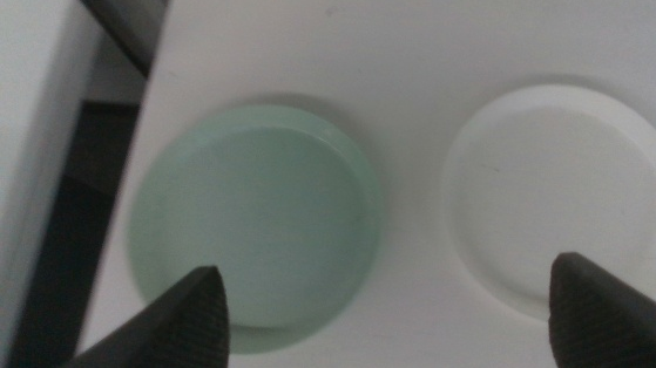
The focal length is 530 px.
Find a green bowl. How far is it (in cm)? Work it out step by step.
Position in the image: (256, 204)
Edges: (155, 162), (359, 283)
Span in the image = sqrt((359 - 155)^2 + (283 - 162)^2) = 237 px
Physical span: about 18.1 cm
Distance from the camera = focal length * physical span / span in the image = 530 * 18.1 / 237 = 40.5 cm
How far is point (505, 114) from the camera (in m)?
0.435
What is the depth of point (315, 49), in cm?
45.6
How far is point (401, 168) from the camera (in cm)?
42.0
